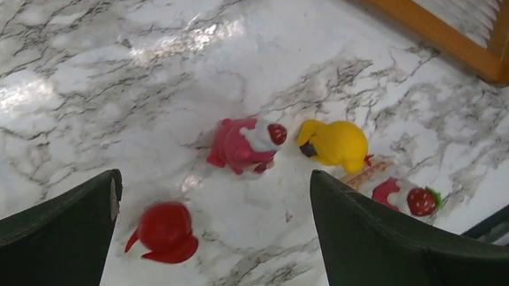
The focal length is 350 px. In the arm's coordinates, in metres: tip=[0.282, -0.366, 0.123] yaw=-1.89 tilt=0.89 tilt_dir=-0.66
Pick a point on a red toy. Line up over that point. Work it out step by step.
Red toy: at (165, 225)
Going straight down, the gripper lands at: (164, 155)
Gap right in the image: about -0.009 m
Gap up in the image: about -0.037 m
Image right, in the arm's axes = (cos(yaw), sin(yaw)) = (cos(-1.89), sin(-1.89)) = (-0.314, -0.949)
Image up, in the arm's axes = (-sin(yaw), cos(yaw)) = (0.949, -0.314)
Move = gap right * image right + gap up * image up = -0.009 * (-0.314, -0.949) + (-0.037) * (0.949, -0.314) = (-0.032, 0.020) m
New position = tip + move = (0.282, -0.366) + (-0.032, 0.020) = (0.250, -0.346) m
Distance to move = sqrt((-0.032)^2 + 0.020^2) = 0.038 m
Lined up to begin with (within 0.02 m)? 0.038 >= 0.02, so no
